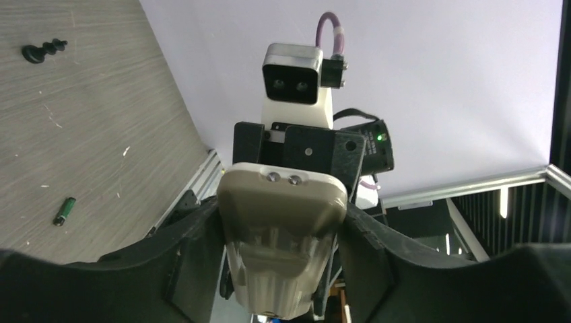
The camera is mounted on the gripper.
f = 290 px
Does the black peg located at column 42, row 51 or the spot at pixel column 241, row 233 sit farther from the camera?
The black peg located at column 42, row 51, by depth.
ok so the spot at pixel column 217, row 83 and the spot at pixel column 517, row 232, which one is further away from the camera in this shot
That's the spot at pixel column 517, row 232.
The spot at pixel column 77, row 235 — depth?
Somewhere near 16.7 inches.
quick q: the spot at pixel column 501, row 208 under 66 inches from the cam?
No.
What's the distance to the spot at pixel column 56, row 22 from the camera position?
The spot at pixel column 56, row 22 sits about 18.4 inches away.
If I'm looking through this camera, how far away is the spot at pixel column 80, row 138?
Roughly 18.2 inches from the viewpoint.
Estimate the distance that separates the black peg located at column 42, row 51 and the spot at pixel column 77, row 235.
10.6 inches or so.
